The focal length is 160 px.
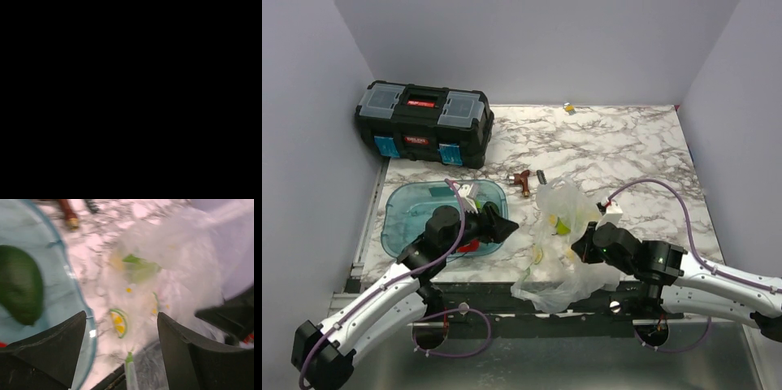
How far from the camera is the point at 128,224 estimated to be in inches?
15.41

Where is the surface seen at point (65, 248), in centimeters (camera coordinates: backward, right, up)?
(-27.7, -11.1, 8.6)

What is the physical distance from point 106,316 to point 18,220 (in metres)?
0.214

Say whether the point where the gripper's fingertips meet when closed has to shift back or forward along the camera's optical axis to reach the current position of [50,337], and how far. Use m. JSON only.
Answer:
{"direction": "back", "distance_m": 0.064}

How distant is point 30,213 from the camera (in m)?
0.246

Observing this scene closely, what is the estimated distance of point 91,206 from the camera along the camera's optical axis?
31.5 centimetres

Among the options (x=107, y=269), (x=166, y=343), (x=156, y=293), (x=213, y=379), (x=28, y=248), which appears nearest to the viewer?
(x=213, y=379)

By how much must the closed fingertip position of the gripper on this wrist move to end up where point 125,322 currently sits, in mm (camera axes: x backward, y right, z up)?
(-194, 2, -39)

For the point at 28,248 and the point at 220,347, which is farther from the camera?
the point at 28,248

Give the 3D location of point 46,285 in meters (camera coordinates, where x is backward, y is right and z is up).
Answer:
(-0.248, -0.130, 0.018)

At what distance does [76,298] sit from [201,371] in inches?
9.82

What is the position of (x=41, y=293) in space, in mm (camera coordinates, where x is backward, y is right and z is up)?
(-195, -110, 3)

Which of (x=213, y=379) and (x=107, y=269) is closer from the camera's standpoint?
(x=213, y=379)

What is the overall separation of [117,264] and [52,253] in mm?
137

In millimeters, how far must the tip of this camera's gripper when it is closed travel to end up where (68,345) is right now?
57

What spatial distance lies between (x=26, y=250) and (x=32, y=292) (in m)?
0.093

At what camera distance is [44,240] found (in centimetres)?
25.4

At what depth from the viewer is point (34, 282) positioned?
186 mm

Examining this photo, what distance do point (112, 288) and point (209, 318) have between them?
200 mm

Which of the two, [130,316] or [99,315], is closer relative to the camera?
[99,315]

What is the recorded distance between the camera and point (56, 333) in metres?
0.091

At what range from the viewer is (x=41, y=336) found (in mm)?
86

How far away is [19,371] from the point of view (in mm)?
59

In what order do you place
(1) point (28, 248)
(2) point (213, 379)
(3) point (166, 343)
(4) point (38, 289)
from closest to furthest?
1. (2) point (213, 379)
2. (3) point (166, 343)
3. (4) point (38, 289)
4. (1) point (28, 248)

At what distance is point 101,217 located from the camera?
1.110 feet

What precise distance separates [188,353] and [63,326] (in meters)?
0.079

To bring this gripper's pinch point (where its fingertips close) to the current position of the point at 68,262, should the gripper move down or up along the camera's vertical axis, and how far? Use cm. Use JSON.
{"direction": "up", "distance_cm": 7.9}
